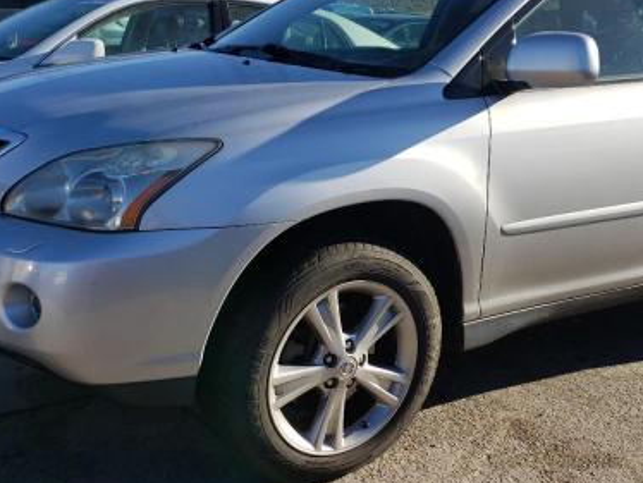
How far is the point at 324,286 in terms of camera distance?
2903 millimetres

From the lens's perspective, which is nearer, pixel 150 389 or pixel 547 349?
pixel 150 389

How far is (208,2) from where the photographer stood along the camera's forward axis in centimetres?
656

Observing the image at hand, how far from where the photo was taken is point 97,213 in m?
2.70

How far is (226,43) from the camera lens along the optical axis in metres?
4.05

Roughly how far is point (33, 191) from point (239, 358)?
2.46 ft

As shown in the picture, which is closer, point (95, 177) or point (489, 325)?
point (95, 177)

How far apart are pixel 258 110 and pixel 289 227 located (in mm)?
390

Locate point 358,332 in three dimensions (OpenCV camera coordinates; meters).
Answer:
(0.12, 0.29, 3.07)

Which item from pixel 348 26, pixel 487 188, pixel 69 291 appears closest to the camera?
pixel 69 291

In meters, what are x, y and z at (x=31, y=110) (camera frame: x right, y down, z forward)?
(-0.90, -0.41, 3.05)

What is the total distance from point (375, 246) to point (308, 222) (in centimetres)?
24

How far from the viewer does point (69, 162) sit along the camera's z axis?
2778 millimetres

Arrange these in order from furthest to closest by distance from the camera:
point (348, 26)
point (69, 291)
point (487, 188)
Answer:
point (348, 26)
point (487, 188)
point (69, 291)

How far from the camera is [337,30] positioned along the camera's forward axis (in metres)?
3.83

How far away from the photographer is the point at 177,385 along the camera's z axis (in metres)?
2.78

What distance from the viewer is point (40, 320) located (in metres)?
2.65

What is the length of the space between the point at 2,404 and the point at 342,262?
147 centimetres

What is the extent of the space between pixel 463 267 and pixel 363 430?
2.05 ft

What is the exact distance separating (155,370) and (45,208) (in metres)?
0.55

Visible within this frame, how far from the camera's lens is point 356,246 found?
2962 millimetres

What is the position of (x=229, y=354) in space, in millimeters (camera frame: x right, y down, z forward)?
(-262, 324, 2822)
